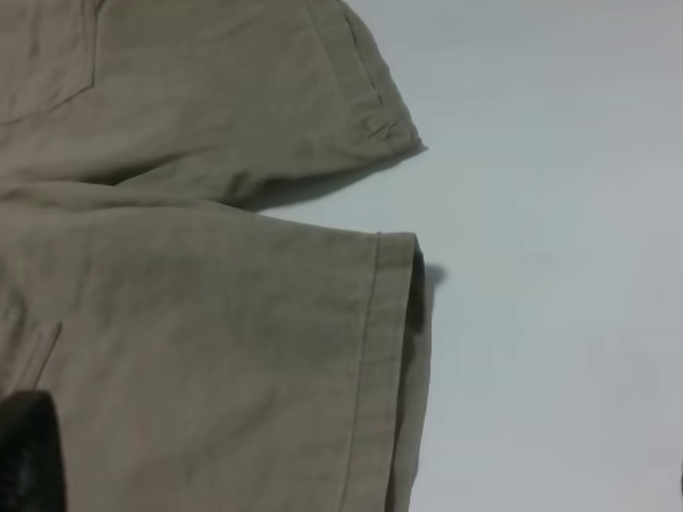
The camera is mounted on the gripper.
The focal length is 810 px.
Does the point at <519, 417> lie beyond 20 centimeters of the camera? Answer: Yes.
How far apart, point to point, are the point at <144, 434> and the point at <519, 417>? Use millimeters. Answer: Around 176 millimeters.
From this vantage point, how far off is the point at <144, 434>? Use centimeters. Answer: Around 38.3 centimeters.
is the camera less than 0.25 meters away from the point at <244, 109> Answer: No.
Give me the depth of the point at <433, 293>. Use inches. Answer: Around 17.0 inches.
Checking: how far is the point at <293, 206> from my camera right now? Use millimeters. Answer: Around 477 millimeters.
